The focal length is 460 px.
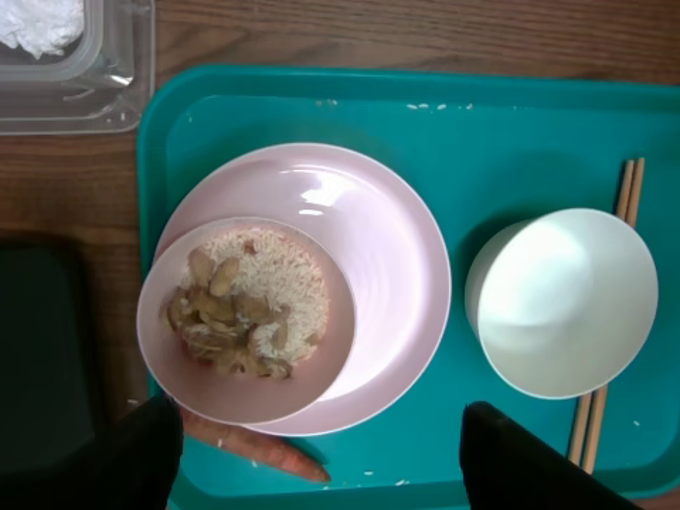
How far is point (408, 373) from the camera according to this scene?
1.011ft

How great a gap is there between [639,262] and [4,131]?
0.390 m

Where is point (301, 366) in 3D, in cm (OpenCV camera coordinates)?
(-2.5, 7.0, 28.7)

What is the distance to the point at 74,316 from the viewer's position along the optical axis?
0.276 meters

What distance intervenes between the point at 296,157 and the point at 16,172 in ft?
0.550

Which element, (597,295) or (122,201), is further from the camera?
(597,295)

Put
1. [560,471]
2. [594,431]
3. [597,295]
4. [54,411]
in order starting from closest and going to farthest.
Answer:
[560,471], [54,411], [597,295], [594,431]

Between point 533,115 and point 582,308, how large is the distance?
0.457 ft

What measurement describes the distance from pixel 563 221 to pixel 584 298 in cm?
6.8

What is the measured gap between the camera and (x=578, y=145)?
0.319 metres

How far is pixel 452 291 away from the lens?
32.1 centimetres

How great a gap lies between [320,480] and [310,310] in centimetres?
12.4

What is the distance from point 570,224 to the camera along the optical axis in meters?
0.301

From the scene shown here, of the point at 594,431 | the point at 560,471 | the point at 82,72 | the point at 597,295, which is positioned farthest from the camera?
the point at 594,431

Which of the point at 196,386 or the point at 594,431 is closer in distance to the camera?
the point at 196,386

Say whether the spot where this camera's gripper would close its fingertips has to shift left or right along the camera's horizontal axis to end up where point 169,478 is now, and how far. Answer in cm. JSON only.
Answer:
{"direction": "left", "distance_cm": 2.9}

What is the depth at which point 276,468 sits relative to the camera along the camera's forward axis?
304mm

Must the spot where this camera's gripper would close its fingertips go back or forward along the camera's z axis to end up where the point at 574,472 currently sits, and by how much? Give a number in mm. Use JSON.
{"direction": "back", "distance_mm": 29}

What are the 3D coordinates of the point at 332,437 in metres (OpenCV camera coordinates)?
(-0.006, 0.129, 0.325)

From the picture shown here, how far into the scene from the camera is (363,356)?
314 millimetres

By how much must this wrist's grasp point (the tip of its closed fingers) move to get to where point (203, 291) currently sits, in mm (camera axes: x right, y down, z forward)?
(-76, -13, 174)

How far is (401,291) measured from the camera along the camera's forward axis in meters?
0.308

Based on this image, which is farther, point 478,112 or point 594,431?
point 594,431

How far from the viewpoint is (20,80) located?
0.252 metres

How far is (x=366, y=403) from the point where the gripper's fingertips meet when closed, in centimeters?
22.6

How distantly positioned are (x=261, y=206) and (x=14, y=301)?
161mm

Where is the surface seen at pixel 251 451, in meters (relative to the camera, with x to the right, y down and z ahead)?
(-0.057, 0.126, 0.293)
